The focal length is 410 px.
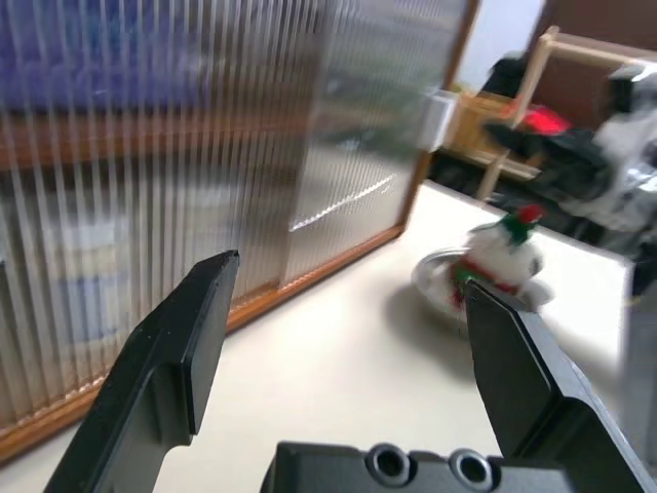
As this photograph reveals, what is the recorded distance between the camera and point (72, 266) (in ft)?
0.68

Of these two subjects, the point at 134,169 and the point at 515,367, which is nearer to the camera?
the point at 515,367

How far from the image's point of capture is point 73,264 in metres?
0.21

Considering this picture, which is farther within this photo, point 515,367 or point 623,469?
point 515,367

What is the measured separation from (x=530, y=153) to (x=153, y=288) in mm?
368

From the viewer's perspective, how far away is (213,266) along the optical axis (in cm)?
9.4

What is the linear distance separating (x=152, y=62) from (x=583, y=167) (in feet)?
1.20

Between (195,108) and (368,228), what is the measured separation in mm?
268

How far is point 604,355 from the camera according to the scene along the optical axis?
0.40 metres

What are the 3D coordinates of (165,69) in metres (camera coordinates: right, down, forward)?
(-0.077, -0.085, 0.191)

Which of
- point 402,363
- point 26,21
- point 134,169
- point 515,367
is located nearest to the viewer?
point 515,367

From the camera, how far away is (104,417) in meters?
0.06

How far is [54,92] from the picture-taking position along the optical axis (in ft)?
0.53

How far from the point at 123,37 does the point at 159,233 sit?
4.05 inches

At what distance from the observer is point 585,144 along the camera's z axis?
363mm

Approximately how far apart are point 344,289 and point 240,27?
0.27 metres

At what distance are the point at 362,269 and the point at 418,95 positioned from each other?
190mm

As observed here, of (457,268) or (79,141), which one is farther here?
(457,268)

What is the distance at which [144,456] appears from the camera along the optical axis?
0.217 ft

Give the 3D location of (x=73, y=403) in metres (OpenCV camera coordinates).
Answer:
(-0.154, 0.095, 0.243)

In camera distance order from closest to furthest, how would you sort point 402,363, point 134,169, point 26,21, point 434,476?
point 434,476 → point 26,21 → point 134,169 → point 402,363

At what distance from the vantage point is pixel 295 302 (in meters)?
0.38

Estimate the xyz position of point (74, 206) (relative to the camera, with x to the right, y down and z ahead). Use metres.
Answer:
(-0.121, -0.019, 0.191)
